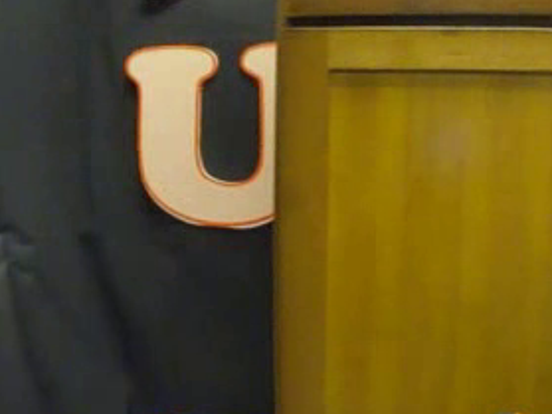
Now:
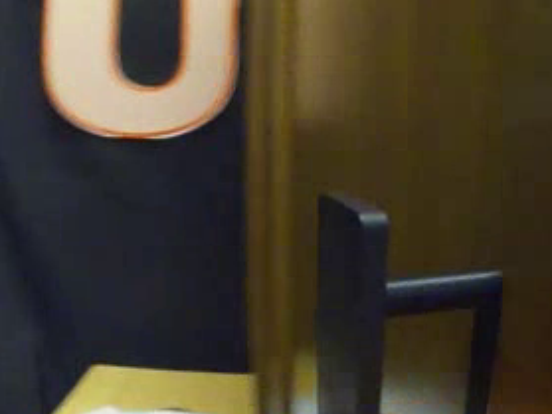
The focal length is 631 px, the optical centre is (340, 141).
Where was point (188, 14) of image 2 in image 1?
[264, 118]
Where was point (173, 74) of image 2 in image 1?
[251, 171]
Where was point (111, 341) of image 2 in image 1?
[195, 399]
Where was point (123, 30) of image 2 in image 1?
[205, 130]
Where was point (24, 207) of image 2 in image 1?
[122, 279]
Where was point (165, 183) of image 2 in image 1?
[245, 266]
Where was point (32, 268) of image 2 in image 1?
[128, 332]
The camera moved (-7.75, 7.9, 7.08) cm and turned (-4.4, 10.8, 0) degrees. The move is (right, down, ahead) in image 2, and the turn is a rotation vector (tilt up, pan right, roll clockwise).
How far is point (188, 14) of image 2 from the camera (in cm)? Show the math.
Same point in image 1: (264, 118)
Lens distortion: too large to triangulate
Depth ≈ 83.8 cm
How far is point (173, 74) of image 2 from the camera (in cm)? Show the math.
Same point in image 1: (251, 171)
Lens distortion: too large to triangulate
Depth ≈ 84.7 cm
